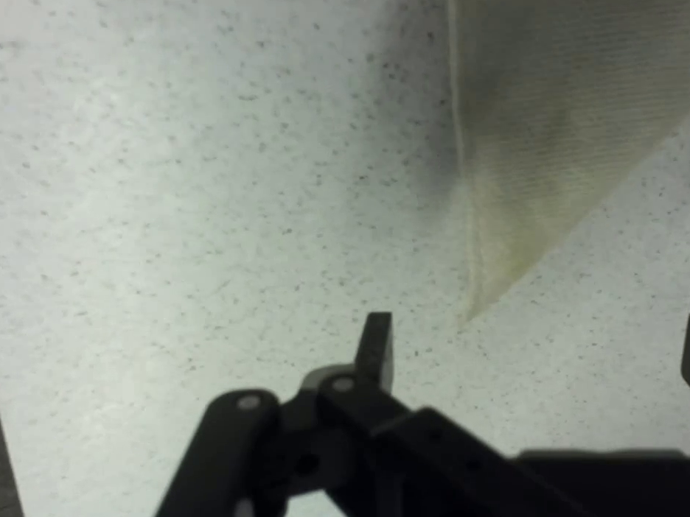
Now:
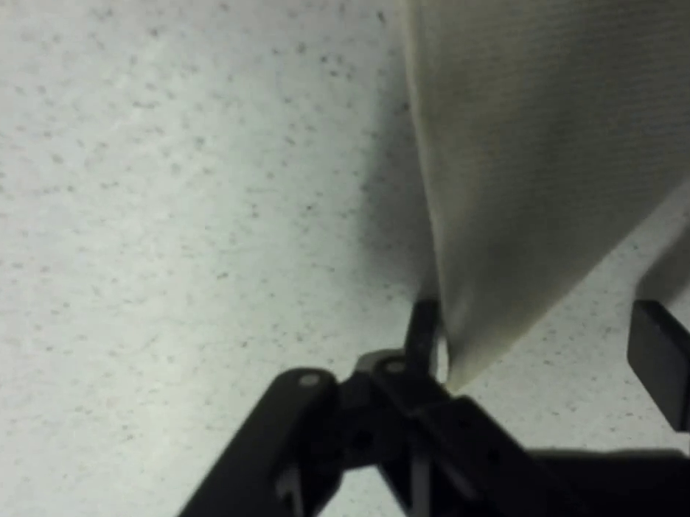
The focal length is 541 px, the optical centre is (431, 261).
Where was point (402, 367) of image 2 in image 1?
on the gripper
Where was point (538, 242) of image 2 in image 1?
[534, 205]
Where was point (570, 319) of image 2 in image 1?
[553, 267]
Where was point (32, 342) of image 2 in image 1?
[125, 287]
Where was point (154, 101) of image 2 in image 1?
[254, 94]
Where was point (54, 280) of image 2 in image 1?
[152, 235]
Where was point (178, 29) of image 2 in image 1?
[280, 42]
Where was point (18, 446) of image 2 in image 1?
[97, 377]
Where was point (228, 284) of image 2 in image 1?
[291, 238]
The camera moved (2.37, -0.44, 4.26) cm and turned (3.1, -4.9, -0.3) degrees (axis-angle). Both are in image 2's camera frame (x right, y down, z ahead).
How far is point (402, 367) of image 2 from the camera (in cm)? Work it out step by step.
Match in image 1: it moves with the camera, so can't triangulate
Estimated depth ≈ 12.2 cm
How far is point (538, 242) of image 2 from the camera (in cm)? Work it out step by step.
Match in image 1: (534, 205)
Lens distortion: small
With the camera's turn undone = (534, 205) rotated by (-3.1, 4.9, 0.3) degrees = (583, 234)
Shift in x = 583 − 538 = 45 px
Pixels from centre = 583 − 431 = 152 px
Depth = (focal length × move right − pixels from centre × move ahead) ÷ shift = (541 × 2.37 − 152 × 4.26) ÷ 45 = (1282.17 − 647.52) ÷ 45 = 634.65 ÷ 45 = 14.1 cm
